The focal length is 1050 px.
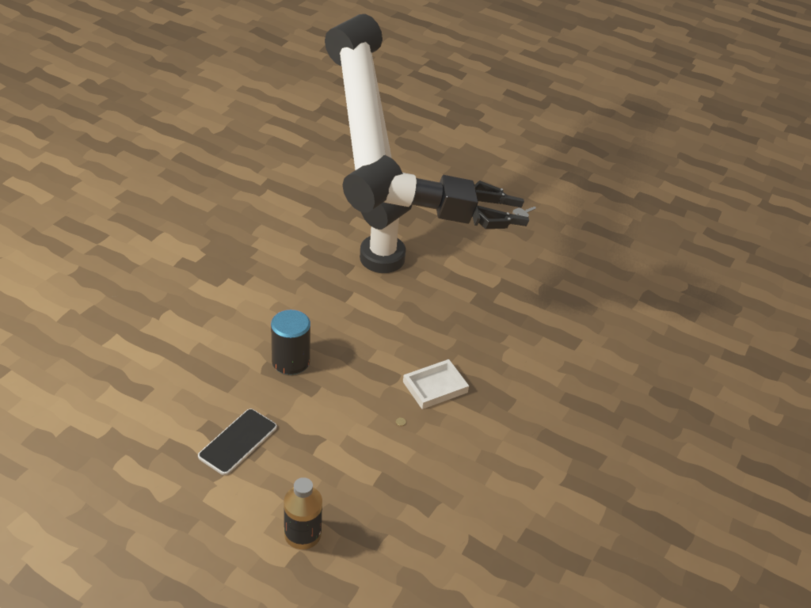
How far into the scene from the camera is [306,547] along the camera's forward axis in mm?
1742

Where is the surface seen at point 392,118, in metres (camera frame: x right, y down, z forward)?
(-0.033, -0.474, 2.686)

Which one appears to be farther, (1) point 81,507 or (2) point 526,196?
(2) point 526,196

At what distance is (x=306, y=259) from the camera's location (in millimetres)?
2270

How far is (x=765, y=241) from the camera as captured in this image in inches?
95.75

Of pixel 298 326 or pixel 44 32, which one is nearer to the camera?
pixel 298 326

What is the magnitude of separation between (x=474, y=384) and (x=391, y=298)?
283 millimetres

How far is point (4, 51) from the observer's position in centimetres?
278.0

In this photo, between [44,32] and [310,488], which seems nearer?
[310,488]

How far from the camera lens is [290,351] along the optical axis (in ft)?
6.475

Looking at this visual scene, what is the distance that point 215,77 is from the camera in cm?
276.3

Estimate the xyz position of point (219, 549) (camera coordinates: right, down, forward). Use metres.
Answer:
(-0.306, 0.404, 1.733)

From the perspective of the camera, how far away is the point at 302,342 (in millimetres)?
1971

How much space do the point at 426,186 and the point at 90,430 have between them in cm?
74.5

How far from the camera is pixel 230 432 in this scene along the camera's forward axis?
6.236 ft

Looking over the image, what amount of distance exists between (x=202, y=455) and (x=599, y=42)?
5.972 ft

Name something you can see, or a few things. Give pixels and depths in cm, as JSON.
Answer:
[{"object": "tray", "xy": [435, 384], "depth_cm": 202.9}, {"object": "phone", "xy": [237, 442], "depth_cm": 188.6}]

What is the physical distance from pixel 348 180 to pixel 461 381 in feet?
1.502
